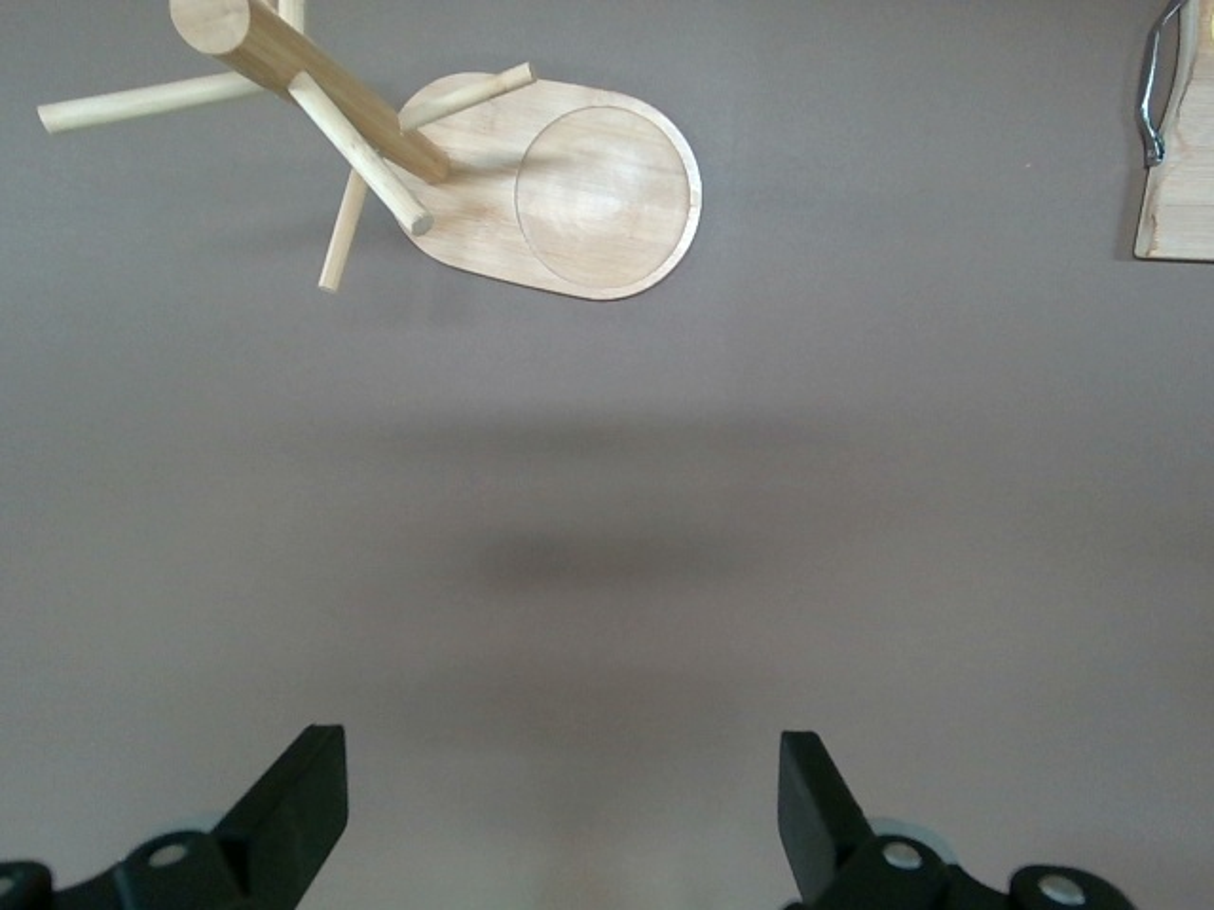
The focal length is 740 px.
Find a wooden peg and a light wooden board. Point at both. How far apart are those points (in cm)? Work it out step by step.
Wooden peg: at (241, 33), depth ≈ 22.4 cm
Light wooden board: at (571, 194), depth ≈ 50.3 cm
Offset in the image plane ≈ 10.0 cm
Depth offset = 50.3 - 22.4 = 27.9 cm
Total distance = sqrt(offset in the image plane^2 + depth offset^2) = sqrt(10.0^2 + 27.9^2) = 29.6 cm
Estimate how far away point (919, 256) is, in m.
0.517
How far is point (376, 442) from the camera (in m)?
0.545
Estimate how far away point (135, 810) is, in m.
0.619
